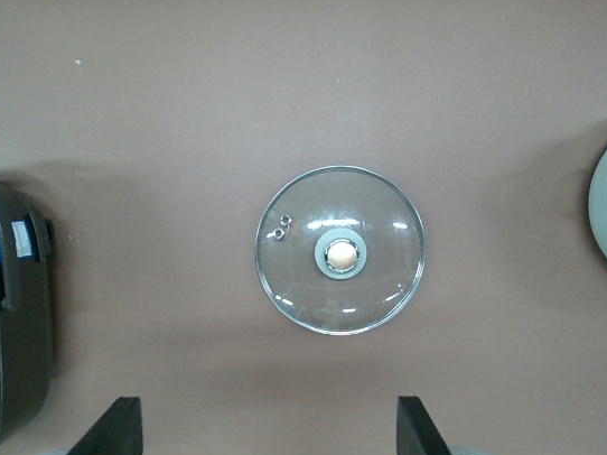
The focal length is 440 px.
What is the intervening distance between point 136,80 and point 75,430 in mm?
516

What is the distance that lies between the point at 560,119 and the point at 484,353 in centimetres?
34.6

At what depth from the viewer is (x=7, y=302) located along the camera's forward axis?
1.551 feet

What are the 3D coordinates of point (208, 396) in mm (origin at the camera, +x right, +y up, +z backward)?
(-138, -245, -620)

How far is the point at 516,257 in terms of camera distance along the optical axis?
615mm

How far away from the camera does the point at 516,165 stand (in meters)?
0.612

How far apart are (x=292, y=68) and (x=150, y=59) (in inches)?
7.81

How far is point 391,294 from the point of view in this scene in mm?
617

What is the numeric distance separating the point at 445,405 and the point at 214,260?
393 millimetres

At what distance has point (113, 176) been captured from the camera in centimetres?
61.1

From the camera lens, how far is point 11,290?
1.566ft

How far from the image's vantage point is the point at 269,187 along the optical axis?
24.10 inches

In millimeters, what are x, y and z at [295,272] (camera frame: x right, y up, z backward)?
(-12, -65, -616)

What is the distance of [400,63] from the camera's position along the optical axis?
0.607 meters

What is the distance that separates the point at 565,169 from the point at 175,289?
576 mm

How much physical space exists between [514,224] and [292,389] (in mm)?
394

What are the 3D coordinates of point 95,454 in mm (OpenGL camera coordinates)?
(-56, -61, -113)

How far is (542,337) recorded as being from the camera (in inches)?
24.33
